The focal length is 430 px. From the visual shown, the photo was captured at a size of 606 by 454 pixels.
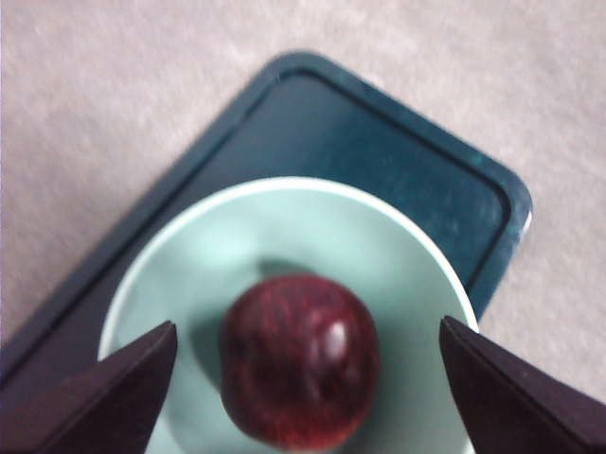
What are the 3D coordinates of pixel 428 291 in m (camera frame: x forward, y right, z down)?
(0.159, 0.044, 0.024)

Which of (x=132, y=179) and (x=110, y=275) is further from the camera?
(x=132, y=179)

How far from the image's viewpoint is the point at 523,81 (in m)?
0.26

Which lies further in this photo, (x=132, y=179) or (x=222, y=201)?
(x=132, y=179)

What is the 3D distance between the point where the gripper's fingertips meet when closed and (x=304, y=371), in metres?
0.02

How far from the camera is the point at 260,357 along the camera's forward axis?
14.1cm

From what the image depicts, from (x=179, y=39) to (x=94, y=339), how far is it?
0.563 ft

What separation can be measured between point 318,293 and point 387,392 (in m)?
0.06

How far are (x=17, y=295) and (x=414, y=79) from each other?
0.763ft

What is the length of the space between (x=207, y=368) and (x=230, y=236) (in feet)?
0.19

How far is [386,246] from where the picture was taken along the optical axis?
16.7 centimetres

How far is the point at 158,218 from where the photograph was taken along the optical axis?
208 millimetres

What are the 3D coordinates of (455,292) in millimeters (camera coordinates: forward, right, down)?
(147, 50, 22)

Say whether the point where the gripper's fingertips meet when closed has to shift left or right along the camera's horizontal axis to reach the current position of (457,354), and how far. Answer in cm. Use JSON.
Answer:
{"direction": "right", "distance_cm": 3.6}

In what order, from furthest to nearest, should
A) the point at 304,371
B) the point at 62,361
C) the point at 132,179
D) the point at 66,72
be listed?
the point at 66,72 → the point at 132,179 → the point at 62,361 → the point at 304,371

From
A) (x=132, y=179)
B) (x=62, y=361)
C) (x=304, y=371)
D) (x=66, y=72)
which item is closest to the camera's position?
(x=304, y=371)

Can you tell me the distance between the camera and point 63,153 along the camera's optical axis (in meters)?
0.22

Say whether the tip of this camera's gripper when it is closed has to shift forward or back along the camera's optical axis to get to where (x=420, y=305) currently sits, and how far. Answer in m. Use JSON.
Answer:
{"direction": "forward", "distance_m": 0.040}

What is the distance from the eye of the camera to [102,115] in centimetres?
23.0

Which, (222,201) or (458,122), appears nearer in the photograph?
(222,201)

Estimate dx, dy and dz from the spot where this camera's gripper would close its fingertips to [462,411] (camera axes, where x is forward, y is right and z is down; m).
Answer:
(-0.015, 0.037, 0.017)

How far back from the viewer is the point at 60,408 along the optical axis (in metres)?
0.08

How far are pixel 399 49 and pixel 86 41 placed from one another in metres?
0.18

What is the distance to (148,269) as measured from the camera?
0.484ft

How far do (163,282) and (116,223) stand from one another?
6.6 cm

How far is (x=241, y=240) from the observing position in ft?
0.59

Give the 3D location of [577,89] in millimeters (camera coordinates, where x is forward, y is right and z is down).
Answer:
(259, 160, -83)
